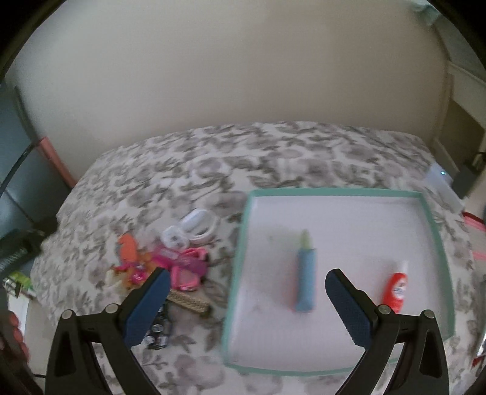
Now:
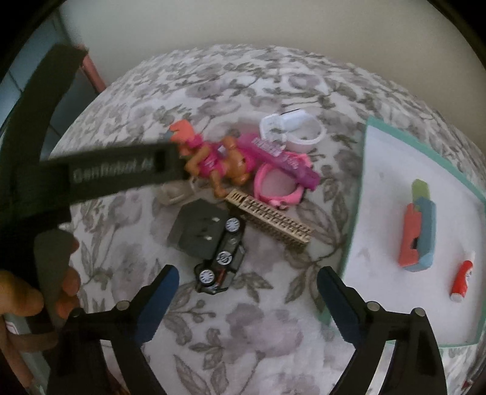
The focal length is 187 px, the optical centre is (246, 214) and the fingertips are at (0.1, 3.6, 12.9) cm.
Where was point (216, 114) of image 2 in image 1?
[148, 221]
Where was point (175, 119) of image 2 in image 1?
[123, 230]
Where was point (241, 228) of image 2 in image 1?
[165, 309]
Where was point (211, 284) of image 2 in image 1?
[154, 343]
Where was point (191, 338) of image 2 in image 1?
[158, 380]
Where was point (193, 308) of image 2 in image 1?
[154, 361]
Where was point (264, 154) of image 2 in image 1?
[168, 259]
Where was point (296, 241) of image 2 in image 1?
[198, 312]
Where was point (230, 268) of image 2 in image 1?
[163, 333]
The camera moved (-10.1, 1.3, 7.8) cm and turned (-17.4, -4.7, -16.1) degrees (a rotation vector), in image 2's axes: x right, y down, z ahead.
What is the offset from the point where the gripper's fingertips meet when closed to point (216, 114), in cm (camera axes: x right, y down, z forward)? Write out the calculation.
In image 1: (148, 221)
Lens distortion: too large to triangulate
Estimated depth ≈ 24.0 cm
Right of the camera ≈ -4.3 cm
Down from the camera ≈ -14.4 cm
Offset = (right, down, depth) - fingertips = (-4.3, -14.4, 24.0) - (0.1, 3.6, 12.9) = (-4.4, -18.0, 11.1) cm
Between the fingers? no
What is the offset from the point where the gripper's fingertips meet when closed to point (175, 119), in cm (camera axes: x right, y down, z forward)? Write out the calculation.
In image 1: (123, 230)
Lens distortion: too large to triangulate
Estimated depth ≈ 25.1 cm
Right of the camera ≈ -11.1 cm
Down from the camera ≈ -14.8 cm
Offset = (right, down, depth) - fingertips = (-11.1, -14.8, 25.1) - (0.1, 3.6, 12.9) = (-11.2, -18.4, 12.2) cm
Between the fingers? no
